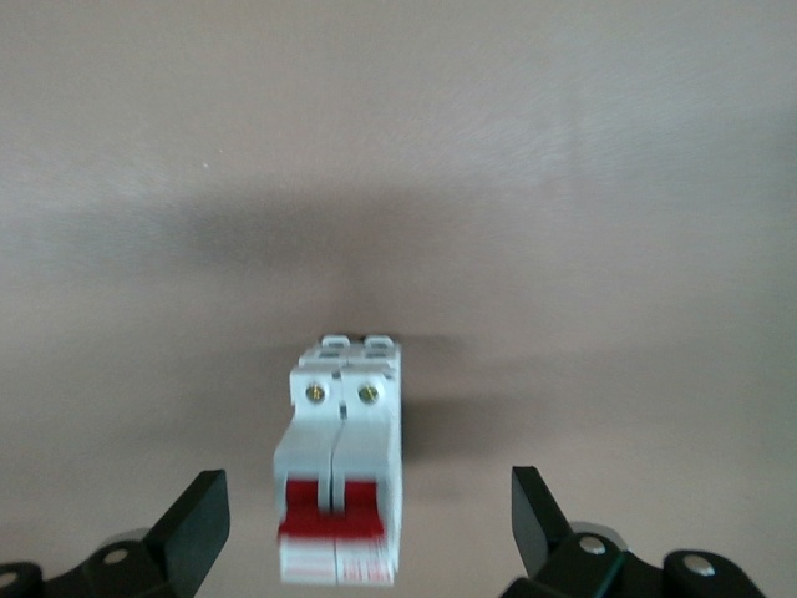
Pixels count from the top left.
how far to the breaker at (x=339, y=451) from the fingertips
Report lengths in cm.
1.9 centimetres.
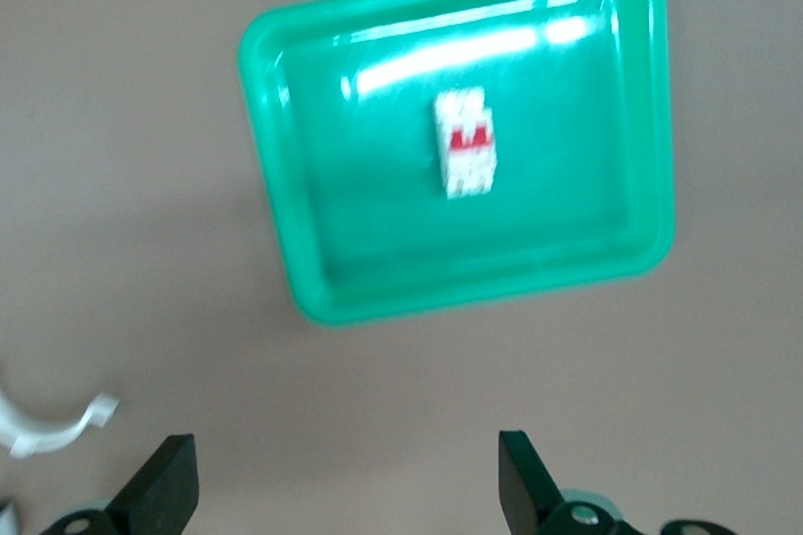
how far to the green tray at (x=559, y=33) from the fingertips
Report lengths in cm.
38.8 centimetres.
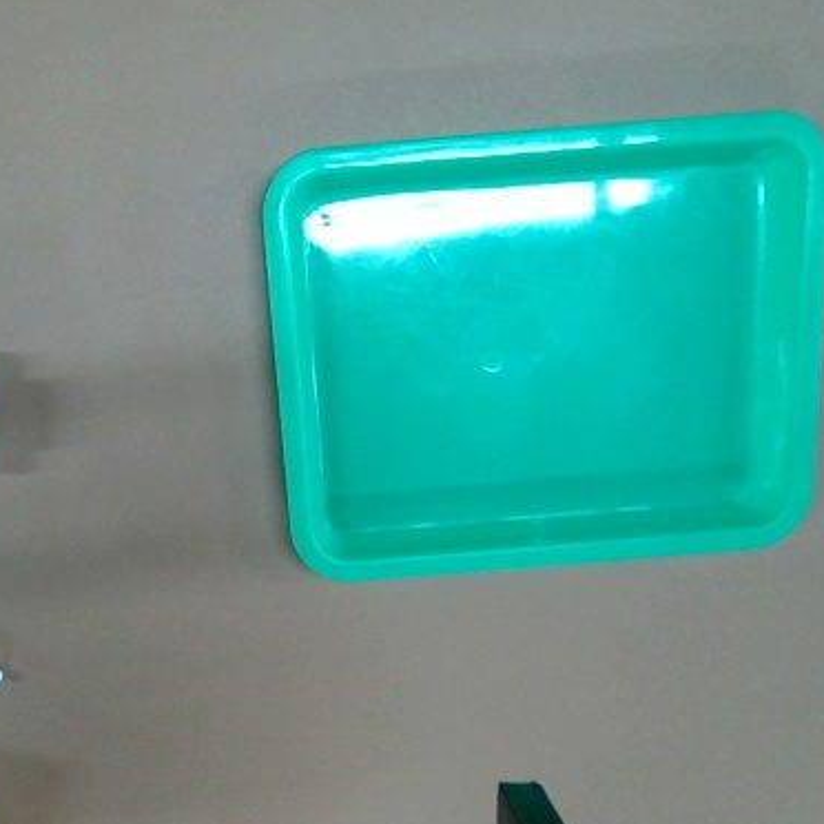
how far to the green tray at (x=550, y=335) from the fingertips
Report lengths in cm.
44.4 centimetres.
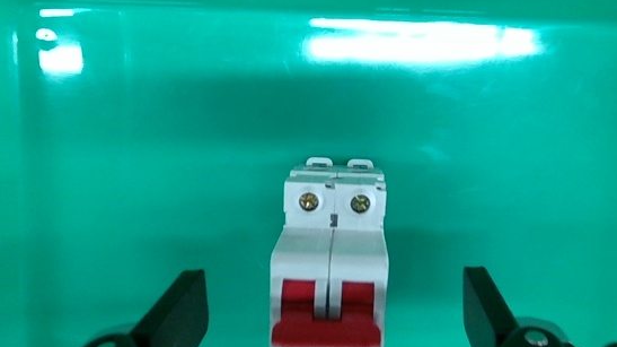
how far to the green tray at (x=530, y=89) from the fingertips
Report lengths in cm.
11.5 centimetres.
